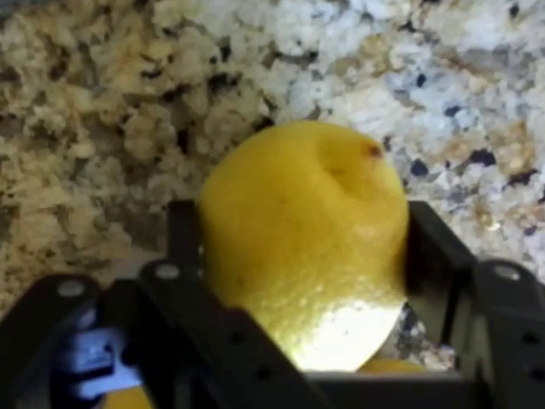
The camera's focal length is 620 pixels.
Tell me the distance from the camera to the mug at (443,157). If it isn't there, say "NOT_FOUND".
NOT_FOUND

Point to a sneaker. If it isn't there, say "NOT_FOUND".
NOT_FOUND

What's the depth of the spot at pixel (147,153) in this frame?
19.6 cm

how far away is the spot at pixel (287,13) from the camera in this shot
18.5 cm

